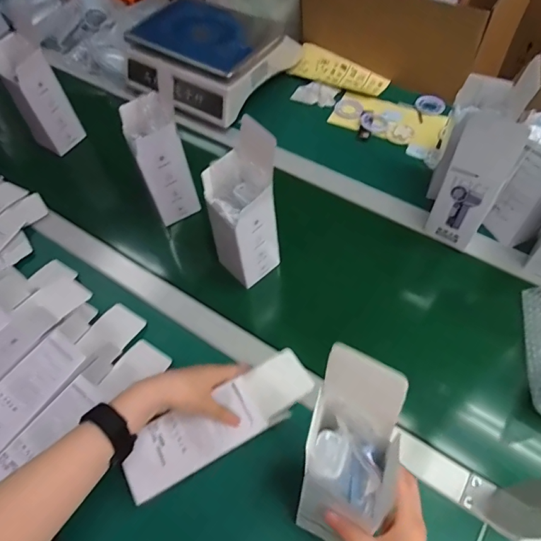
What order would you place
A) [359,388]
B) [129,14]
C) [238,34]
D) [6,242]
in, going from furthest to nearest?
[129,14] → [238,34] → [6,242] → [359,388]

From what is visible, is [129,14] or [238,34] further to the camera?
[129,14]

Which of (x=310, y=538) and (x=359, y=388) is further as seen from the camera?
(x=310, y=538)

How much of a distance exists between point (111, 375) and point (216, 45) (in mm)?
654

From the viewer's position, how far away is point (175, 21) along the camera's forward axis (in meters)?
0.869

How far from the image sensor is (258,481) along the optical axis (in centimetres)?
53.2

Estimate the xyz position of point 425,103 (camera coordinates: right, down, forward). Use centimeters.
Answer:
(31.4, -33.9, 86.6)

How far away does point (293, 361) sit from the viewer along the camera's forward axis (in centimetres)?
60.4

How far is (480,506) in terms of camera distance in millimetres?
503

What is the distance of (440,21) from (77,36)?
2.628ft

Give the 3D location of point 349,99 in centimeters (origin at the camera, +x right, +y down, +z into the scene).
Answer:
(16.4, -35.6, 89.1)

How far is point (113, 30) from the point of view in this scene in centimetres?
91.5

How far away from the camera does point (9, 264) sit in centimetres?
69.5

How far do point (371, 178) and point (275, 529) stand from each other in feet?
1.925

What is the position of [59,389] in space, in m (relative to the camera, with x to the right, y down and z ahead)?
(-0.257, 0.145, 0.519)

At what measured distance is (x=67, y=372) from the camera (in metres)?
0.524

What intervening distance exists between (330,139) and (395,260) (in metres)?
0.267

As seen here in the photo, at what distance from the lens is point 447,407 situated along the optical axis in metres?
1.047

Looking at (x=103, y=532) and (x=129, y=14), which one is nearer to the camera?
(x=103, y=532)

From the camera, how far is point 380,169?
2.619 feet

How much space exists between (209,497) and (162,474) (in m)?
0.089

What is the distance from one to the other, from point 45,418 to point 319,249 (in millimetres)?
505

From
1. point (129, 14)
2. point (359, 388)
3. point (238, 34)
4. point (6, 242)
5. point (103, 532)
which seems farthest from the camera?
point (129, 14)
